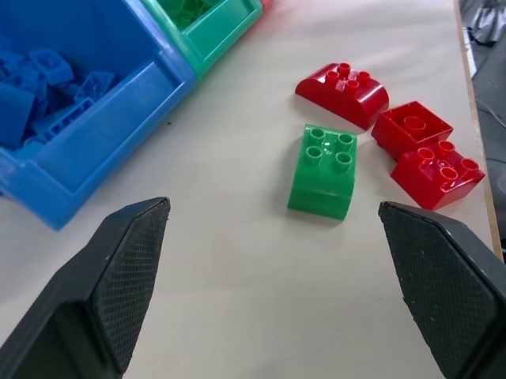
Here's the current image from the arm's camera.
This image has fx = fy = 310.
Reading the photo row by row from the bottom, which of the red block located at (346, 92) or the green block located at (324, 181) would you reach first?
1) the red block
2) the green block
2

For the blue bin located at (76, 167) to come late in a sideways sweep across the picture, which side should the sweep start on, left or right?
1) left
2) right
2

